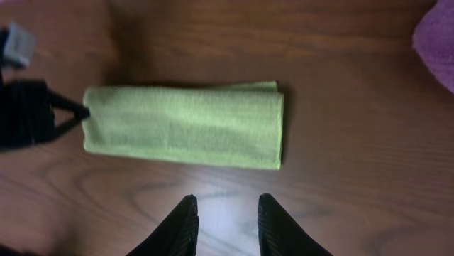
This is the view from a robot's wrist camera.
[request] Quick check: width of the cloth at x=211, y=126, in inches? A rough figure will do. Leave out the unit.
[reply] 4
